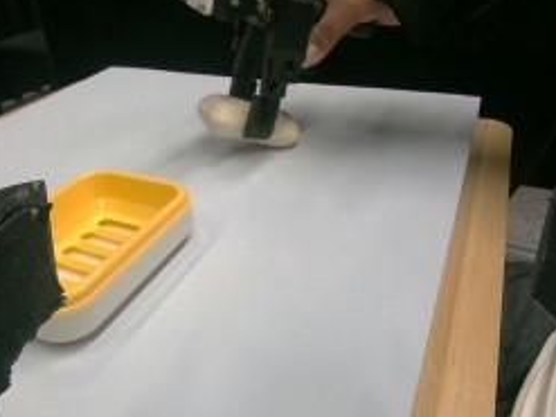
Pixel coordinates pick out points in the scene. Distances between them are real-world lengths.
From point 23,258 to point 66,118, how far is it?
52.3 centimetres

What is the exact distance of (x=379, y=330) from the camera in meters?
0.265

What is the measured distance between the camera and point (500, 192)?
40.7 cm

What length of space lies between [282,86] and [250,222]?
11.6 centimetres

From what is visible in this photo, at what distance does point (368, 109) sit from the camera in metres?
0.530

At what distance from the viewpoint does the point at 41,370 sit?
246 mm

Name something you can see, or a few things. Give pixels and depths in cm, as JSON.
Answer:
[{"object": "soap", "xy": [221, 118], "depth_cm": 40.8}]

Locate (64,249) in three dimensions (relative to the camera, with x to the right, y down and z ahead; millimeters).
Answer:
(-141, 27, 315)

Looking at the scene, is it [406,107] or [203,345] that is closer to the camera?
[203,345]

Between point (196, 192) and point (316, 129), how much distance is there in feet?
0.516

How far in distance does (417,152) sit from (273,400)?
28.0 cm

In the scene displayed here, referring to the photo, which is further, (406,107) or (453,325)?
(406,107)

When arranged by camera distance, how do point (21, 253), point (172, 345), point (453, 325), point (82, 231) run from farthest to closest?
point (82, 231), point (453, 325), point (172, 345), point (21, 253)

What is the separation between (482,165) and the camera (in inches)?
17.41

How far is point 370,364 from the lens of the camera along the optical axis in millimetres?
247

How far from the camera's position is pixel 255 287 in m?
0.295

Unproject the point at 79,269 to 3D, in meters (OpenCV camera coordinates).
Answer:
(-0.122, 0.037, 0.296)

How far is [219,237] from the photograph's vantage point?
0.339 metres
